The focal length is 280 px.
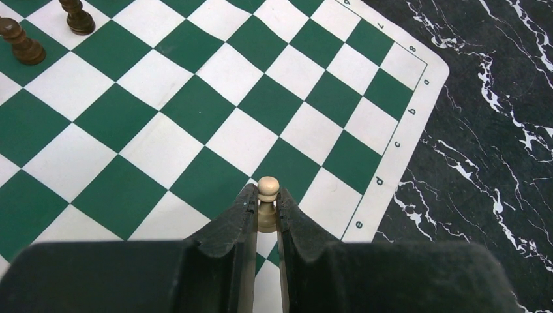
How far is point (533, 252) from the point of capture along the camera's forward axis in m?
0.223

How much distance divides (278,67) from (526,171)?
23.7cm

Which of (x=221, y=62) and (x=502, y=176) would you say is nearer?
(x=221, y=62)

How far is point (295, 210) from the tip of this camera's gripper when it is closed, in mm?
45

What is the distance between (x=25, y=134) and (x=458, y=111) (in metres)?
0.326

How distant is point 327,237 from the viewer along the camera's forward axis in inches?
3.26

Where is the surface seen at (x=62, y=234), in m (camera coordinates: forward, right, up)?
(0.153, -0.115, -0.041)

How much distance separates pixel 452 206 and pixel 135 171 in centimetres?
23.1

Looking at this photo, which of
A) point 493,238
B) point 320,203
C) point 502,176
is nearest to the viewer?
point 320,203

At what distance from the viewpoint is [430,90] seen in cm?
24.9

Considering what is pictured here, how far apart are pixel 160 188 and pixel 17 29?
12.1cm

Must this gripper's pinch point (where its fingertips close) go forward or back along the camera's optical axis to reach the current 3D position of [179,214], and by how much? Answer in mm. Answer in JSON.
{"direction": "forward", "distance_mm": 21}

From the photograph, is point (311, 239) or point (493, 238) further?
point (493, 238)

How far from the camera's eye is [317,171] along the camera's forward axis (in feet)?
0.656

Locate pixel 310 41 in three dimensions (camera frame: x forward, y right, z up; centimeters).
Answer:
(23.4, 3.3, 9.8)

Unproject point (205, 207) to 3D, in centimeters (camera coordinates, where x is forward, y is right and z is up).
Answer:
(17.5, -4.1, -3.0)

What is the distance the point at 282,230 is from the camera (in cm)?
9.0

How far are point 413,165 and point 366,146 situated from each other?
4.2 centimetres

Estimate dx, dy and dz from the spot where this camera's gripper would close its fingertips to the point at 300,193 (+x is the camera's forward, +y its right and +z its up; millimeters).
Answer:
(43, 22, -6)

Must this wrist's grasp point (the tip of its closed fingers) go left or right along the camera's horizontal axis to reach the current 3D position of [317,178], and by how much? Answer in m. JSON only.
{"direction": "right", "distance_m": 0.035}

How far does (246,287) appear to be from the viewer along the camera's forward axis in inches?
3.26

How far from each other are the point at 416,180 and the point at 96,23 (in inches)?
10.30

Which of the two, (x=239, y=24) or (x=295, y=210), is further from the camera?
(x=239, y=24)

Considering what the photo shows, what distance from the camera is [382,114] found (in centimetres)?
22.9

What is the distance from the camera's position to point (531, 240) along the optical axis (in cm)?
22.6

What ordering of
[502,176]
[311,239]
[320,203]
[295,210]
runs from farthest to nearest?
[502,176] > [320,203] > [295,210] > [311,239]

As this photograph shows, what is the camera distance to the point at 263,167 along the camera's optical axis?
19.1 cm
